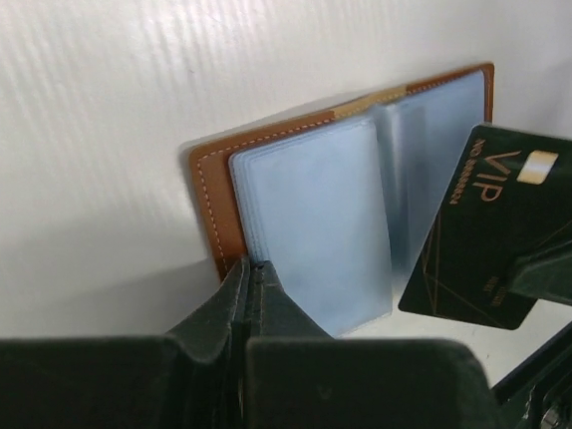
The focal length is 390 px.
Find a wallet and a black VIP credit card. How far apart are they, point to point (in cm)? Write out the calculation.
Wallet: pixel (330, 195), depth ≈ 15.3 cm
Black VIP credit card: pixel (516, 200), depth ≈ 14.0 cm
Offset across the image ≈ 6.6 cm
Depth offset = 15.3 − 14.0 = 1.3 cm
Total distance = √(offset across the image² + depth offset²) = √(6.6² + 1.3²) = 6.7 cm
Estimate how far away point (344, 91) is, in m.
0.157
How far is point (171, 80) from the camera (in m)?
0.123
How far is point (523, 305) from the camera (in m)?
0.158
